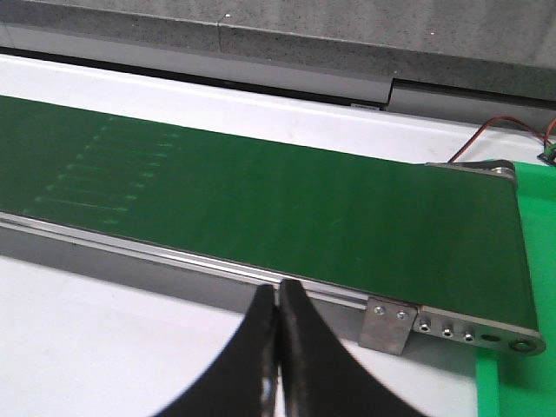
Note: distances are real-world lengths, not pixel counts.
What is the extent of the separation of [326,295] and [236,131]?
0.964ft

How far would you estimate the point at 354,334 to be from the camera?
0.340 meters

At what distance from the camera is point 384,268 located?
313 mm

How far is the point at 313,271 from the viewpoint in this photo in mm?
311

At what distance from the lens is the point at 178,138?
16.42 inches

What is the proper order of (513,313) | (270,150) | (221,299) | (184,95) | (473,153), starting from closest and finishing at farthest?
1. (513,313)
2. (221,299)
3. (270,150)
4. (473,153)
5. (184,95)

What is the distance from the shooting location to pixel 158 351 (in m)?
0.341

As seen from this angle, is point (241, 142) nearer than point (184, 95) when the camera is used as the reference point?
Yes

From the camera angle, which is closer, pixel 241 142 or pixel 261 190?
pixel 261 190

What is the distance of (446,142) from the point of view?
526 mm

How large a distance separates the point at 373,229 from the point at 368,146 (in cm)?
20.7

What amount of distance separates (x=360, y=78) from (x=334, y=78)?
0.111ft

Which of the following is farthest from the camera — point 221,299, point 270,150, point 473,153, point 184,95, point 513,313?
point 184,95

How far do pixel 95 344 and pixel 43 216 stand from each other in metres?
0.111

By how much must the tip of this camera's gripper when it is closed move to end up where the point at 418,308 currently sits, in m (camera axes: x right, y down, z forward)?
(0.094, 0.043, 0.174)

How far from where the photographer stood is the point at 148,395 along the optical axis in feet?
1.042

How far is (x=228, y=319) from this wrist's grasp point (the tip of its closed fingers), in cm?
25.8

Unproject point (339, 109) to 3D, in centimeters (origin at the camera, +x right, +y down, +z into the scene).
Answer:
(8.6, -11.9, 57.5)

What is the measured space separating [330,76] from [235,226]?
12.10 inches

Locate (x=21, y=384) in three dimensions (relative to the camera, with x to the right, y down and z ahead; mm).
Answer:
(-190, 139, 323)

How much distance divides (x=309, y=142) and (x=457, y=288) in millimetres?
276

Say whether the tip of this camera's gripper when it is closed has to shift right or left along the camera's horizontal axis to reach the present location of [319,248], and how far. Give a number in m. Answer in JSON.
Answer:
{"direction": "right", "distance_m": 0.031}

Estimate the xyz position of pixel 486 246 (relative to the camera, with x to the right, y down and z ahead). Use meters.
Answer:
(0.160, 0.036, 0.327)

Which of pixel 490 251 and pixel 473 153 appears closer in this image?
pixel 490 251

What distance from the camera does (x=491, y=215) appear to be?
349 mm

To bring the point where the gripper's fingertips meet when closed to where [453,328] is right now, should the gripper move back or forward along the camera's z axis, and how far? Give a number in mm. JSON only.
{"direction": "forward", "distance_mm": 172}

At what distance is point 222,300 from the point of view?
1.183 feet
